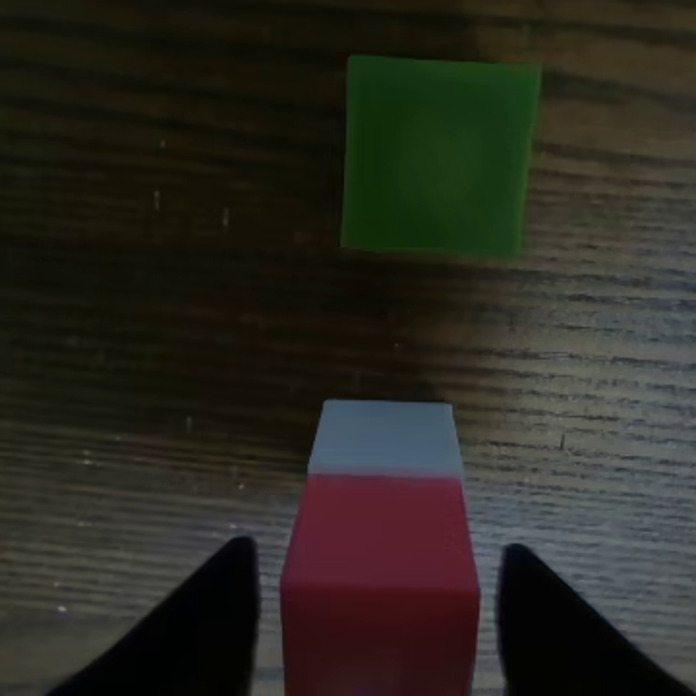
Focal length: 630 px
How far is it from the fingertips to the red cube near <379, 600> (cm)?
1.8

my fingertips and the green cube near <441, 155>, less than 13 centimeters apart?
Yes.

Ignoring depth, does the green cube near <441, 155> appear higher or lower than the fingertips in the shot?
Higher.

